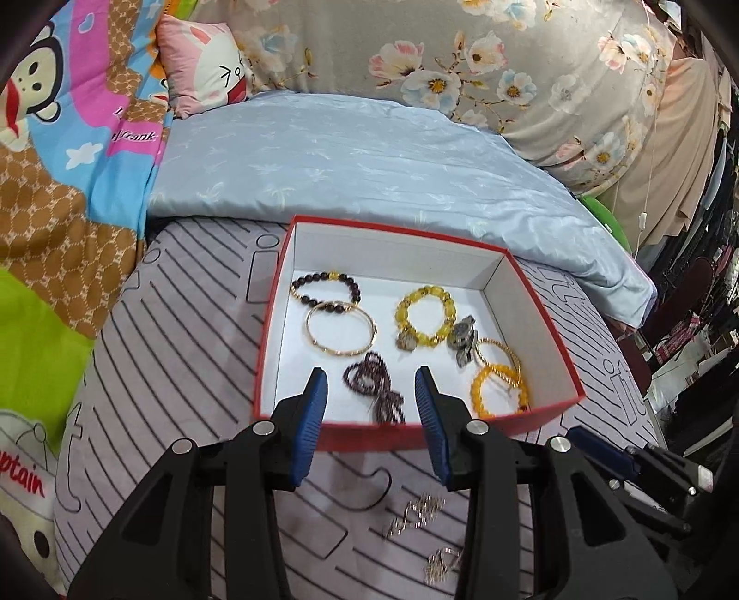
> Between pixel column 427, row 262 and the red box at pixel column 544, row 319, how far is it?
about 13.3 cm
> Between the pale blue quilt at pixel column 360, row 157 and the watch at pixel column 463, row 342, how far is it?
about 37.1 cm
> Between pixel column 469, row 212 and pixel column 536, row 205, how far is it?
about 31.4 cm
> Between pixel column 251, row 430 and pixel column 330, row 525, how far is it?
about 12.2 cm
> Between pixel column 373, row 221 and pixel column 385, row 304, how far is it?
about 11.6 cm
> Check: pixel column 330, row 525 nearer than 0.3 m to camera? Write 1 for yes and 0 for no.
1
